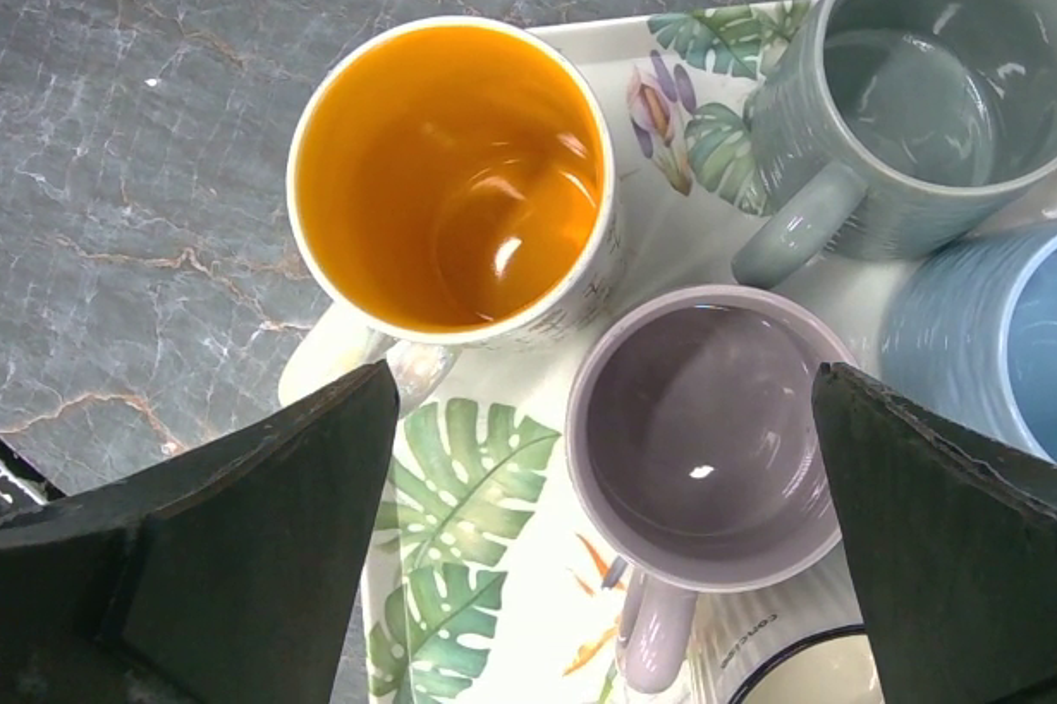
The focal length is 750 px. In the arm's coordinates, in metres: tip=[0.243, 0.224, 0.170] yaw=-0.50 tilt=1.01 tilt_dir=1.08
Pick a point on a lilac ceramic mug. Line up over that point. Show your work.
Lilac ceramic mug: at (696, 471)
Going straight down, the gripper lands at: (613, 380)
Gap right in the image ≈ 0.034 m
Gap up in the image ≈ -0.036 m
Image right, in the arm's axes = (cos(yaw), sin(yaw)) = (cos(-0.50), sin(-0.50)) = (0.878, -0.479)
Image up, in the arm's axes = (-sin(yaw), cos(yaw)) = (0.479, 0.878)
Move = gap right · image right + gap up · image up = 0.034 · (0.878, -0.479) + (-0.036) · (0.479, 0.878) = (0.013, -0.048) m
Goal = tip + move = (0.243, 0.224) + (0.013, -0.048) = (0.256, 0.176) m
Distance to move = √(0.013² + (-0.048)²) = 0.050 m
Lined up before the move (within 0.02 m)? 0.050 ≥ 0.02, so no
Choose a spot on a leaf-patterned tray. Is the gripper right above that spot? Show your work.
Leaf-patterned tray: at (488, 605)
Going straight down, the gripper lands at: (613, 380)
Gap right in the image ≈ -0.051 m
Gap up in the image ≈ -0.090 m
Image right, in the arm's axes = (cos(yaw), sin(yaw)) = (cos(-0.50), sin(-0.50)) = (0.878, -0.479)
Image up, in the arm's axes = (-sin(yaw), cos(yaw)) = (0.479, 0.878)
Move = gap right · image right + gap up · image up = -0.051 · (0.878, -0.479) + (-0.090) · (0.479, 0.878) = (-0.088, -0.055) m
Goal = tip + move = (0.243, 0.224) + (-0.088, -0.055) = (0.155, 0.169) m
Distance to move = √((-0.088)² + (-0.055)²) = 0.104 m
Lined up (within 0.02 m)? 0.104 ≥ 0.02, so no
